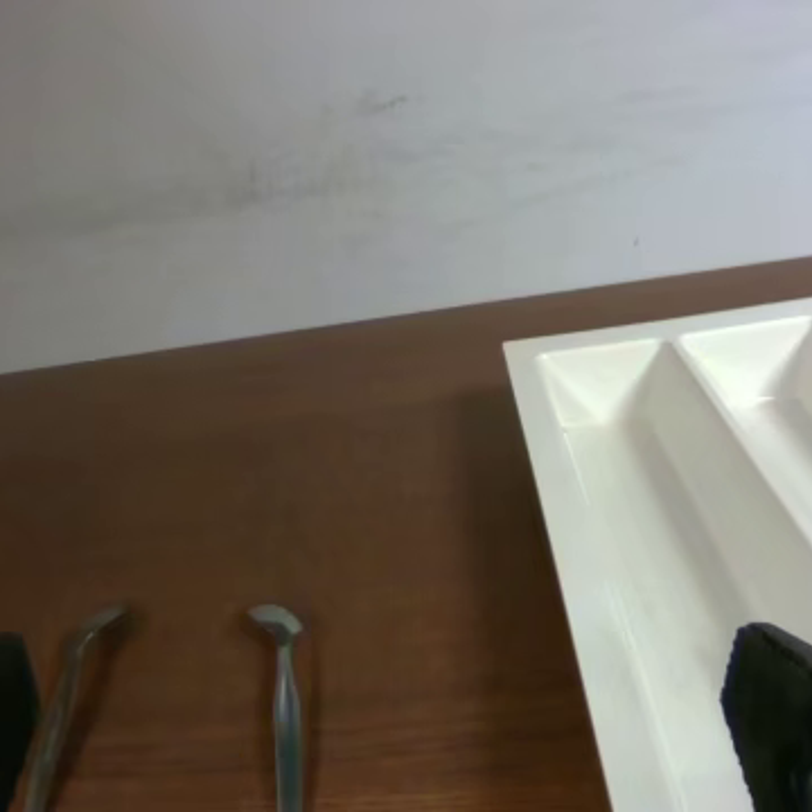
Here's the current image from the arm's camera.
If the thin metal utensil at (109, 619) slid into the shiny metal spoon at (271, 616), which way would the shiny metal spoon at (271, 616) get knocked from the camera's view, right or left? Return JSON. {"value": "right"}
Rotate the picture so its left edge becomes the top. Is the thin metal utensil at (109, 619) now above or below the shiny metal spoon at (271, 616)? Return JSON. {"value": "above"}
